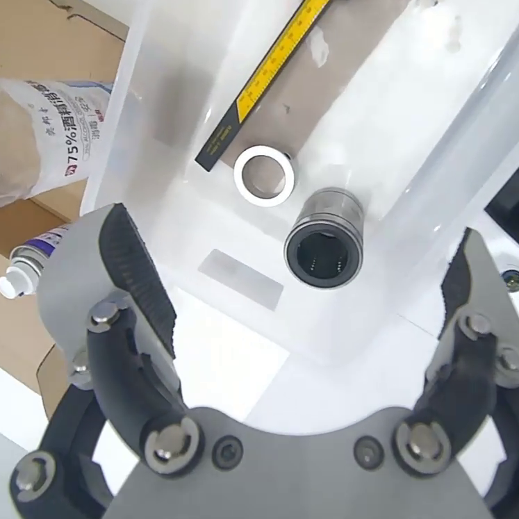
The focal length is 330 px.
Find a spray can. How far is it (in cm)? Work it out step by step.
Pixel: (30, 257)
Opposite edges: (9, 299), (43, 232)
Span in the image = √((43 − 9)² + (299 − 232)²) = 75 px
Physical span ≈ 5.1 cm
Depth = focal length × physical span ÷ span in the image = 330 × 5.1 ÷ 75 = 22.4 cm
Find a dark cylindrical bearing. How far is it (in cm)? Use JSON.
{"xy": [324, 245], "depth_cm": 21.8}
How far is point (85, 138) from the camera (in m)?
0.197
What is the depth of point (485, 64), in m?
0.220
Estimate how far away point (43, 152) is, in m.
0.173
